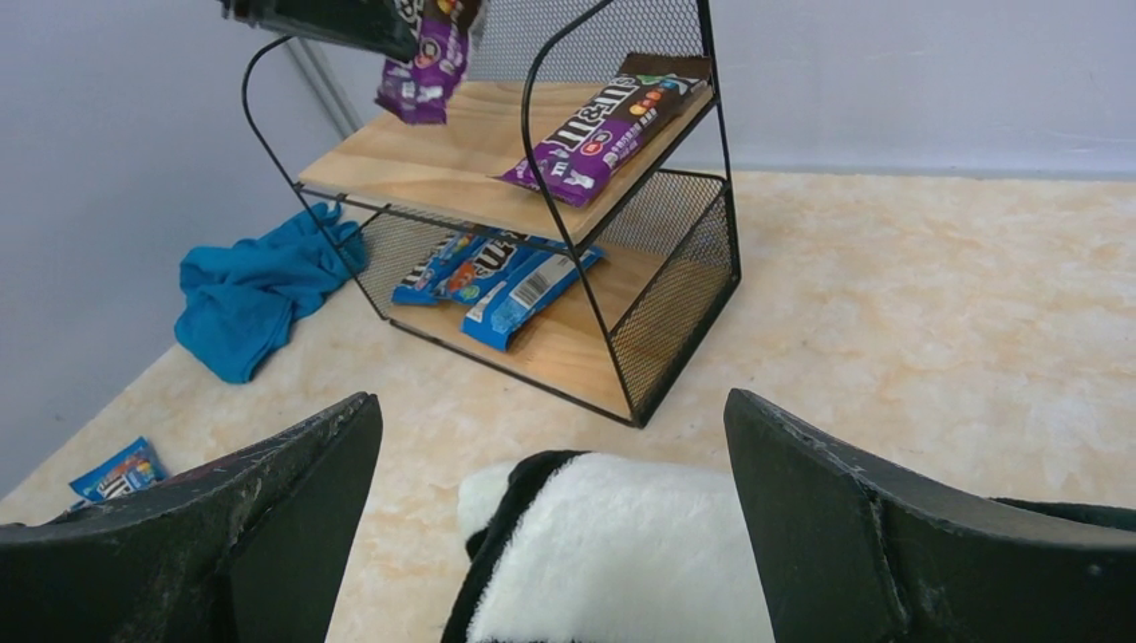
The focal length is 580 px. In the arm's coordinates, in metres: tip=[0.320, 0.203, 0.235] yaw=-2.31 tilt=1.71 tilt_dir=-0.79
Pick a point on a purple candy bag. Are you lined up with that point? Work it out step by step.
Purple candy bag: pixel (645, 97)
Where the gripper would land if lowered straight down: (611, 528)
Error right in the image ≈ 0.046 m
Error up in the image ≈ 0.233 m
Image right, in the arm's axes = (cos(yaw), sin(yaw)) = (cos(-2.31), sin(-2.31)) = (-0.674, -0.739)
Image up, in the arm's axes = (-sin(yaw), cos(yaw)) = (0.739, -0.674)
Move = error right × image right + error up × image up = 0.046 × (-0.674, -0.739) + 0.233 × (0.739, -0.674) = (0.141, -0.191) m
Goal = tip + move = (0.320, 0.203) + (0.141, -0.191) = (0.461, 0.012) m
Distance to move = √(0.141² + (-0.191)²) = 0.237 m
Lined up (within 0.02 m)? 0.237 ≥ 0.02, so no
